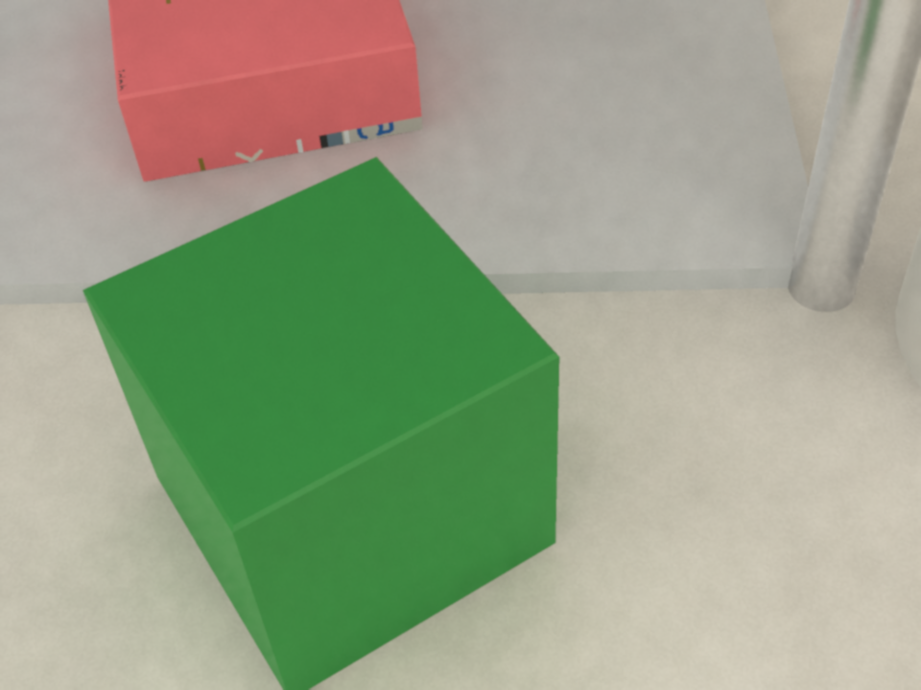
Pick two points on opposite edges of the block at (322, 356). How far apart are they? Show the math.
True span ≈ 8.7 cm
Edge pixels: (240, 218), (464, 596)
Span in the image = sqrt((464 - 240)^2 + (596 - 218)^2) = 439 px
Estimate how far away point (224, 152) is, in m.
0.336
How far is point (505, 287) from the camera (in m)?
0.315
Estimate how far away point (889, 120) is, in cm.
26.4
